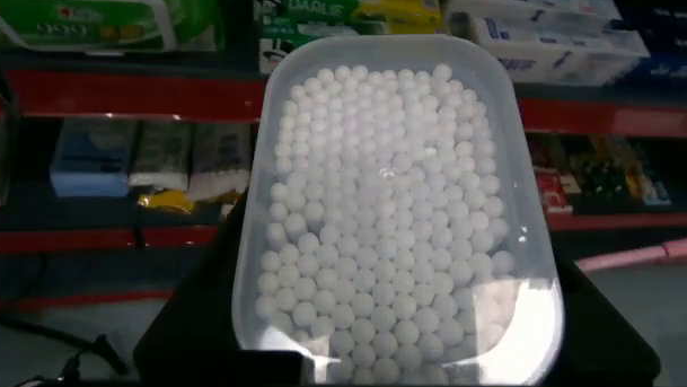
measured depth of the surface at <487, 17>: 391 mm
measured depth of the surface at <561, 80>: 434 mm
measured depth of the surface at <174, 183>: 695 mm
